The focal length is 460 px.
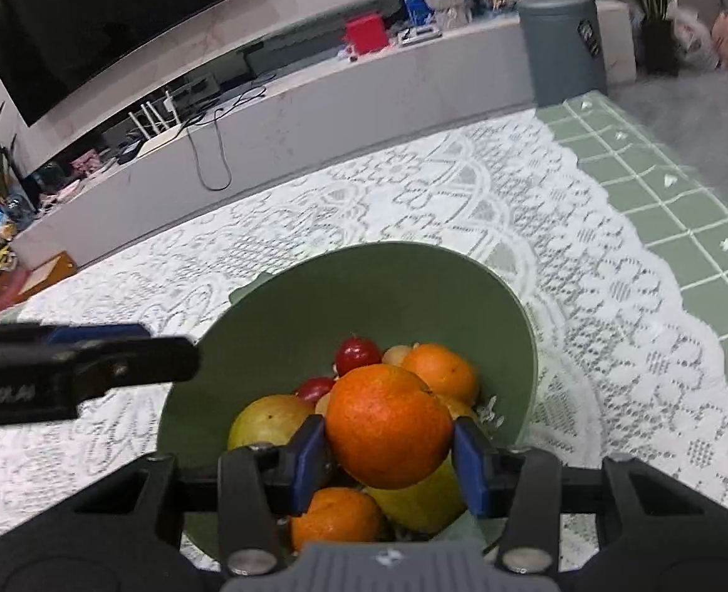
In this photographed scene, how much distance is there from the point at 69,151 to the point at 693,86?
2712mm

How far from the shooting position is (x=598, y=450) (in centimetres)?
21.8

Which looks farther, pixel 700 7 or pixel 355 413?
pixel 700 7

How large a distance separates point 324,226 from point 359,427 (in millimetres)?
377

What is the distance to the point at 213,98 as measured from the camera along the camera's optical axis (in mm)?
1738

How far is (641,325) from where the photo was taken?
0.266 m

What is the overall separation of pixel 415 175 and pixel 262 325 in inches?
11.14

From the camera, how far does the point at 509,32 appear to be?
1.336m

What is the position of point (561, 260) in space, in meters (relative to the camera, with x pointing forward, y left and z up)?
(0.332, -0.148, 0.028)

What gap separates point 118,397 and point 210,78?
1.660 meters

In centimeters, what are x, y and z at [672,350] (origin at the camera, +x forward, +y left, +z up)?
(24.4, -19.0, -3.2)

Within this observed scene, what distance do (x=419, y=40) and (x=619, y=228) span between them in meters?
1.365

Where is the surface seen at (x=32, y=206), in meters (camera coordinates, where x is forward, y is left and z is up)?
(1.931, 1.692, 0.473)

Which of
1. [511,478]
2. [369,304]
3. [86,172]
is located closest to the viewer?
[511,478]

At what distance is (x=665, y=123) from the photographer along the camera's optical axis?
3.878 feet

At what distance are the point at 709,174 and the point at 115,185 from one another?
205.6 cm

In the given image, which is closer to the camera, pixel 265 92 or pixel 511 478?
pixel 511 478

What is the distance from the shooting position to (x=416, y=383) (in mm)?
143

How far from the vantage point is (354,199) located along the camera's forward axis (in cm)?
51.1

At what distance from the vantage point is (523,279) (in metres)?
0.332

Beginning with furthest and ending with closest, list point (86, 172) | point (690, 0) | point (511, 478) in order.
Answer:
point (86, 172)
point (690, 0)
point (511, 478)

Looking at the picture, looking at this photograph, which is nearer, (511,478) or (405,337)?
(511,478)

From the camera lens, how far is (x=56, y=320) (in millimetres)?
608
